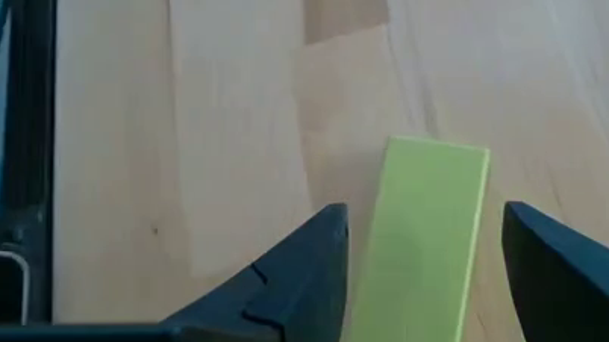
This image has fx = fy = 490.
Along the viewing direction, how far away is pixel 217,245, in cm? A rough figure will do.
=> About 17 cm.
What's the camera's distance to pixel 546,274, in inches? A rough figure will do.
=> About 3 in.
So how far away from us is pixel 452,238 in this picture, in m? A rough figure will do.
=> About 0.13 m.
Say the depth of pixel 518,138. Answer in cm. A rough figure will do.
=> About 14 cm.
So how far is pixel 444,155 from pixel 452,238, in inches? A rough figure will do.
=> About 1 in.
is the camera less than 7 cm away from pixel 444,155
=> No.
